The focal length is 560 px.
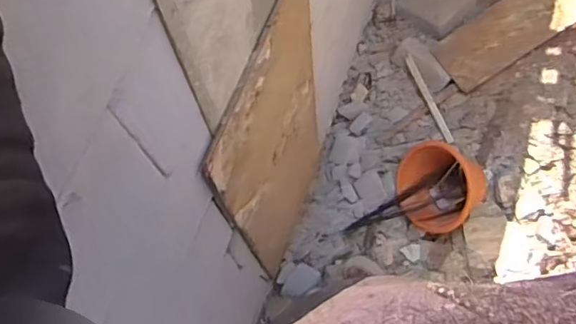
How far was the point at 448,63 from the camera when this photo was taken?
1.82 meters

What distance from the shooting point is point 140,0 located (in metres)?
0.50

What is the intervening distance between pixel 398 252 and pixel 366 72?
63.5 cm

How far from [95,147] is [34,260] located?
0.912 ft

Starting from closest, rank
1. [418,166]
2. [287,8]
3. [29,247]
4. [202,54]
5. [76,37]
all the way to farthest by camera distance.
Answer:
[29,247], [76,37], [202,54], [287,8], [418,166]

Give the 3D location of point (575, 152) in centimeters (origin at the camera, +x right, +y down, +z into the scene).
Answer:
(89.3, -3.0, 169.0)

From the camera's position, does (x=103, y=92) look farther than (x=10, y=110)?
Yes

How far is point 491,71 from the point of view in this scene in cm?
175.5

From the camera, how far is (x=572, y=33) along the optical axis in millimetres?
1740

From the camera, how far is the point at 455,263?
1551 mm

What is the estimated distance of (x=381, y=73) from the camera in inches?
74.10

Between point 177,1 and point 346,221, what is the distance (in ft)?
4.02

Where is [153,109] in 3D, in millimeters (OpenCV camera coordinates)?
(-141, -55, 594)

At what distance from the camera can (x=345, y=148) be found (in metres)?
1.82

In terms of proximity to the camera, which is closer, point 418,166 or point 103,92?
point 103,92

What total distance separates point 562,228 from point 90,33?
157.1 centimetres

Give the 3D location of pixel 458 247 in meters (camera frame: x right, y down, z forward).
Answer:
(0.491, 0.246, 1.593)

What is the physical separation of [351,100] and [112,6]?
1.45 m

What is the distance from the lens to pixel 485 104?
175.2cm

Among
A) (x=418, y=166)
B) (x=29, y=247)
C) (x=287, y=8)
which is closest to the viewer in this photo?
(x=29, y=247)

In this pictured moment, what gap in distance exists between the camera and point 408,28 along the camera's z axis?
1.92 metres

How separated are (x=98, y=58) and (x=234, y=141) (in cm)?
37.6

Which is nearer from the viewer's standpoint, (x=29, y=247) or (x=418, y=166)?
(x=29, y=247)
